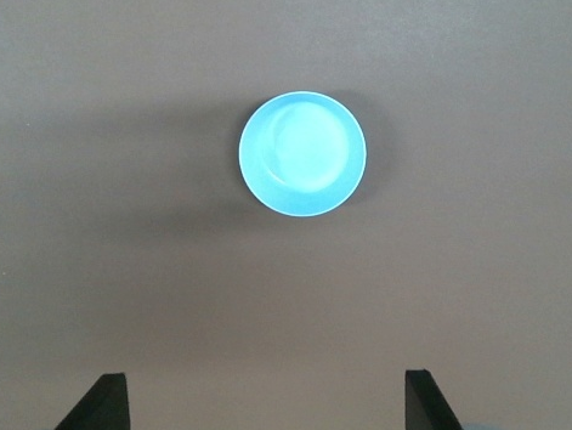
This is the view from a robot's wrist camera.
Would you say the blue bowl @ <304, 153> sits under 90 centimeters away from the camera?
Answer:
yes
What's the distance between the blue bowl @ <304, 153> and the spot at <239, 214>? Reply in plain English.
Answer:
approx 9.7 centimeters
Can you tell how far the spot at <527, 52> is from the camera? Reply in plain English.
Answer:
Roughly 44.1 centimeters from the viewpoint.
Roughly how far is the spot at <549, 17> from the spot at <405, 54> in the actual scene? Reply in plain English.
Answer:
Roughly 13.8 centimeters.
What is the depth value of the spot at <549, 17>? Reply in plain English.
Answer:
Its depth is about 43.0 centimeters.
